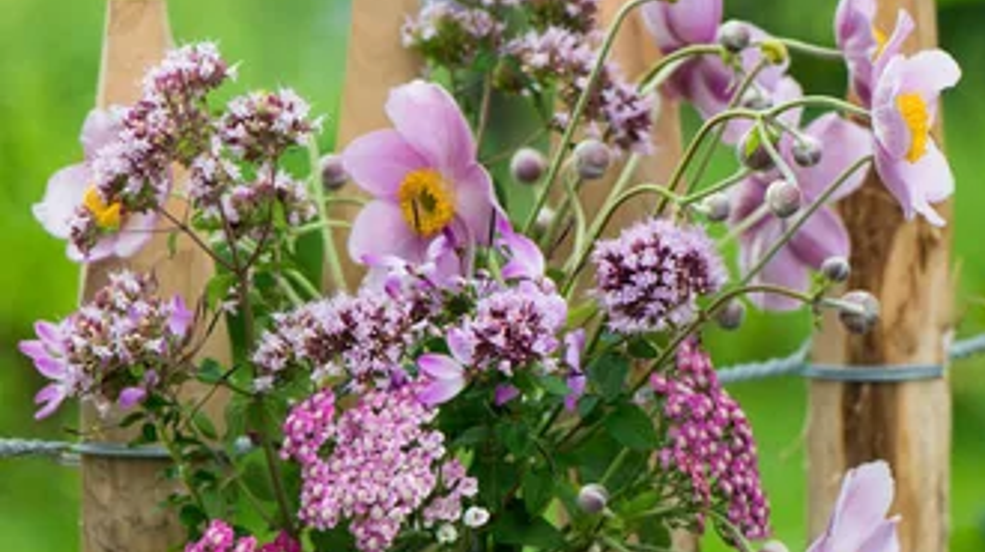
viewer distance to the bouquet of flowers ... 0.90 m
